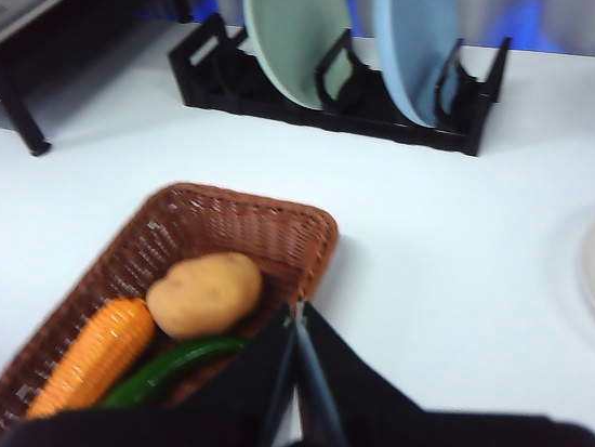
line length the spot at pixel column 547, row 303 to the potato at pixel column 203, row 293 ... 288 millimeters
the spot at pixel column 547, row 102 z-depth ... 603 millimeters
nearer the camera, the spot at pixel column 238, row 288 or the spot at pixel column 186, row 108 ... the spot at pixel column 238, row 288
